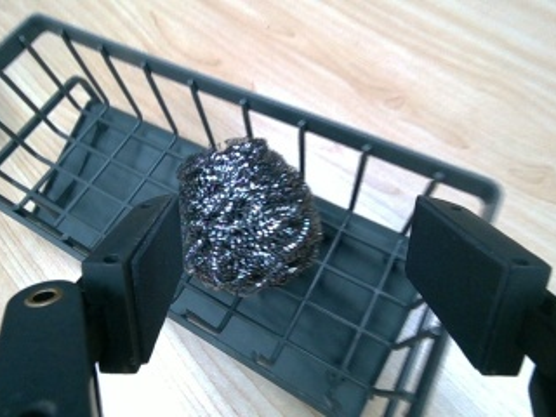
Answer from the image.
please estimate depth for the point at (125, 329)
Answer: 0.068 metres
depth from camera for the scourer at (249, 212)
Answer: 0.130 metres
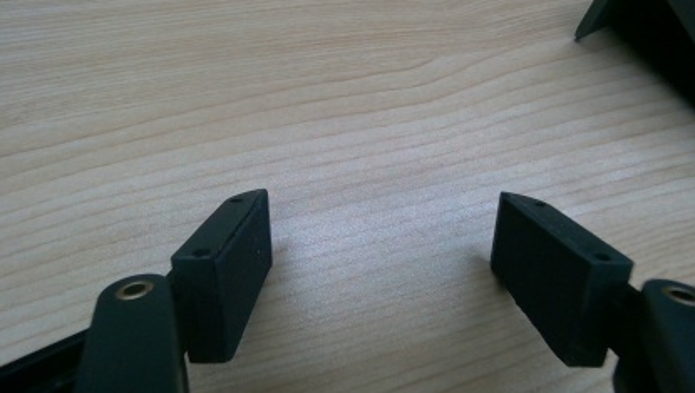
please estimate depth for the point at (342, 219)
Answer: 0.117 metres
depth from camera for the point at (44, 79)
Answer: 0.143 metres
